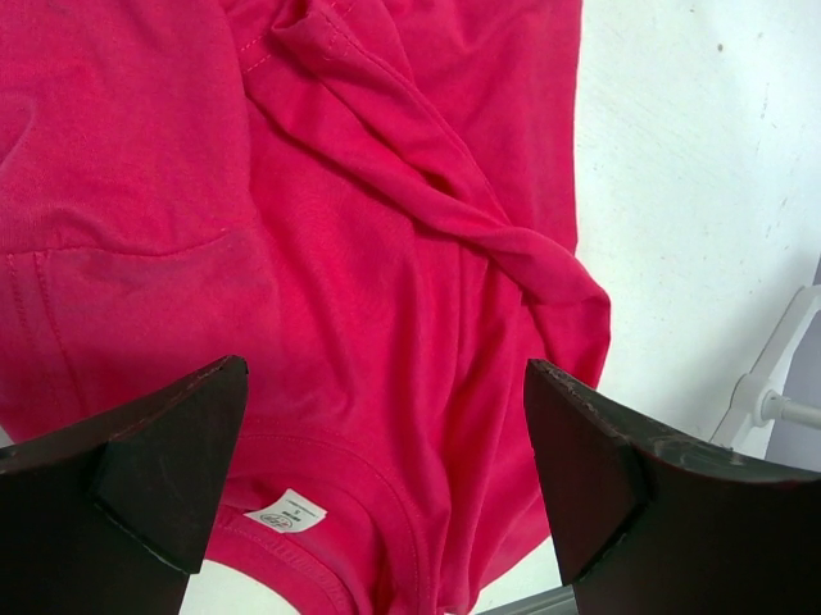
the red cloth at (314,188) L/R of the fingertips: left
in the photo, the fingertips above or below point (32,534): above
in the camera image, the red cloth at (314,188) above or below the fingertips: above
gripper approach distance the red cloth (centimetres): 10.3
